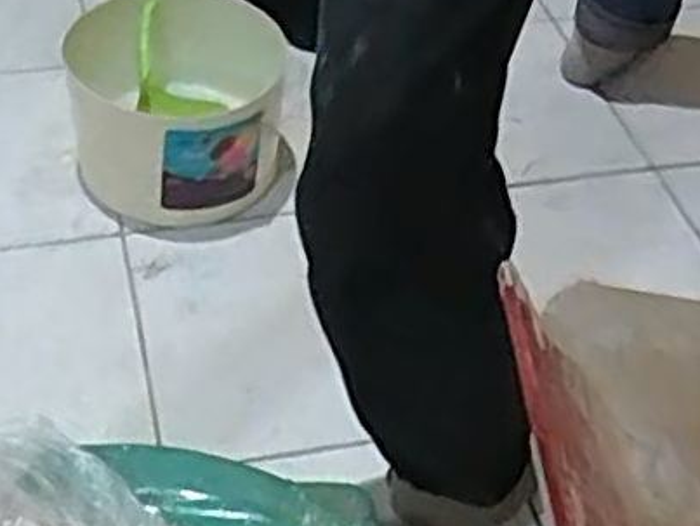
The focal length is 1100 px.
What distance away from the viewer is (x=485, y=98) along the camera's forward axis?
58.6cm

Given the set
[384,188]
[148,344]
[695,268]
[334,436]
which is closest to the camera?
[384,188]

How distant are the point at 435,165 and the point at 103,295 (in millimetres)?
589

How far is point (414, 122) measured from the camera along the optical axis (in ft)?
1.805

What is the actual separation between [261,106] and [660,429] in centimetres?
76.4

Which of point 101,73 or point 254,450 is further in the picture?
point 101,73

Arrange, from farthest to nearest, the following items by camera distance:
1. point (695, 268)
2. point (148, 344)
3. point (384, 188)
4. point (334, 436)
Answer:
point (695, 268) → point (148, 344) → point (334, 436) → point (384, 188)

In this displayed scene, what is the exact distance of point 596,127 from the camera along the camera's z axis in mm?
1258

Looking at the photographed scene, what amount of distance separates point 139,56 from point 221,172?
173mm

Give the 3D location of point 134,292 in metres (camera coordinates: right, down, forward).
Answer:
(-0.214, 0.029, 1.086)

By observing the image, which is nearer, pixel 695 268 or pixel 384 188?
pixel 384 188

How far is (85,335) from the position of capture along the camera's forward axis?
1.047 metres

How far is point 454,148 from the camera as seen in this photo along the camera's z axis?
22.75 inches

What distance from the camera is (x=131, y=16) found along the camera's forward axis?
3.784 feet

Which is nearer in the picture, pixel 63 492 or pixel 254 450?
pixel 63 492

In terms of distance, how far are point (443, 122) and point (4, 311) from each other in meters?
0.635

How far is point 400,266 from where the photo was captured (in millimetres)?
574

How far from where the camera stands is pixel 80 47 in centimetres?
112.8

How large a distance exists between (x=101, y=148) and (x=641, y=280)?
584mm

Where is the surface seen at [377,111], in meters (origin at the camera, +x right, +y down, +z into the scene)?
(0.013, -0.073, 0.538)

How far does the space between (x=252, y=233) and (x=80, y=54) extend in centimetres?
25.6

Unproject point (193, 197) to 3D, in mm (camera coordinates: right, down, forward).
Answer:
(-159, -67, 1118)

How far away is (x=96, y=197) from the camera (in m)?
1.140
